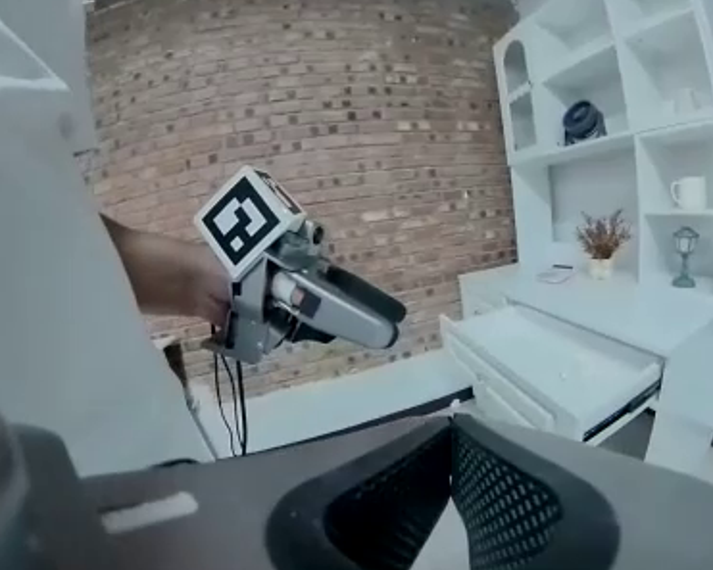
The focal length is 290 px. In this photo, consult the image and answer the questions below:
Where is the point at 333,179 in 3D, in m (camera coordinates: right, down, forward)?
(-0.117, -0.470, 1.303)

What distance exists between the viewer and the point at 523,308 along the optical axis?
843 millimetres

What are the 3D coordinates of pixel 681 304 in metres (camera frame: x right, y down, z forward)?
(0.821, 0.059, 0.444)

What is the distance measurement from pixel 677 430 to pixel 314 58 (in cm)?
193.4

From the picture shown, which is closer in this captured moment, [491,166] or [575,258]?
[575,258]

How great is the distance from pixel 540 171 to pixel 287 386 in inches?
66.72

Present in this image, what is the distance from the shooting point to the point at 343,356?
144.9 cm

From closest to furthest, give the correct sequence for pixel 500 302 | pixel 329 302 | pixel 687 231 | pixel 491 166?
pixel 329 302, pixel 687 231, pixel 500 302, pixel 491 166

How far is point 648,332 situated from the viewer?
0.411m

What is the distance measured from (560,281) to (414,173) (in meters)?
0.841

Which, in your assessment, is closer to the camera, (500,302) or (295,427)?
(500,302)

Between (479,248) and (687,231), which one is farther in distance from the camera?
(479,248)

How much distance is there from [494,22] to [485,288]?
5.168ft

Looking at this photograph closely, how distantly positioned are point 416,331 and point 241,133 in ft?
4.067

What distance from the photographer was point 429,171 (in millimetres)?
1335

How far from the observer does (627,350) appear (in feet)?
1.525

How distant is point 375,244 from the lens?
4.508 feet

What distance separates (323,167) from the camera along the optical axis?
4.231 feet

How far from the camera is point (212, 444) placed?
1.443 m

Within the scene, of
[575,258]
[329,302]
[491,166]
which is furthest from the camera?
[491,166]

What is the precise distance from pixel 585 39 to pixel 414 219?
1.199 m

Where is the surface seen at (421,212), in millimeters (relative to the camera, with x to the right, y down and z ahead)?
(305, -358, 1369)

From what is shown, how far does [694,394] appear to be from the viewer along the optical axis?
381mm
